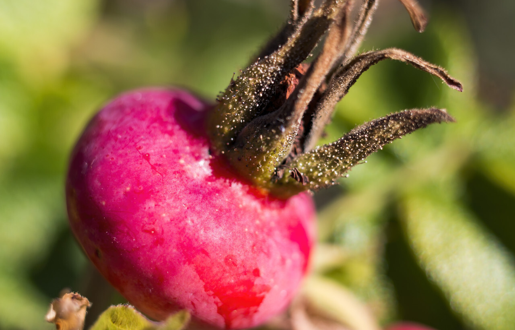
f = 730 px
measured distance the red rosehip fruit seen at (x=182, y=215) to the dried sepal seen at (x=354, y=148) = 1.6cm
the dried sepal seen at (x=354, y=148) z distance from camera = 6.3cm
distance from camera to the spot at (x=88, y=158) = 6.4cm
